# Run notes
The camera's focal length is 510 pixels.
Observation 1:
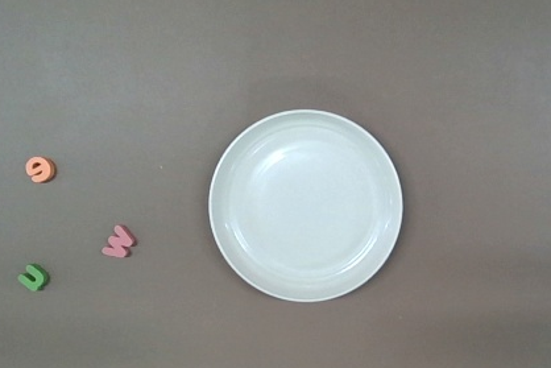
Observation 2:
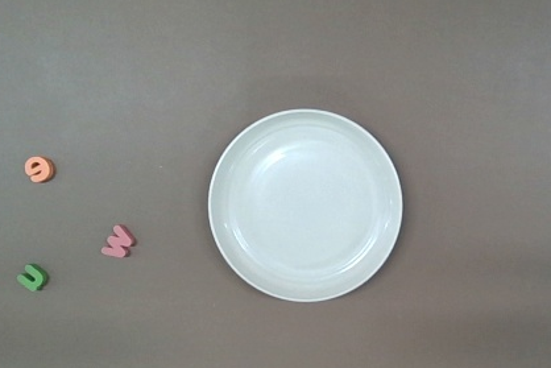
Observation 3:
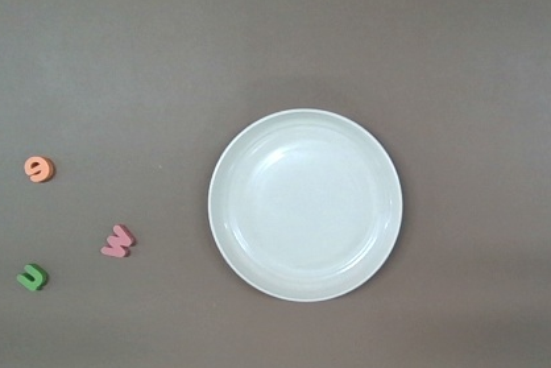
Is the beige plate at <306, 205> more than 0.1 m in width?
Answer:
yep
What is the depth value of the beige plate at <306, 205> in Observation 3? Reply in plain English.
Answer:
The depth is 0.541 m.
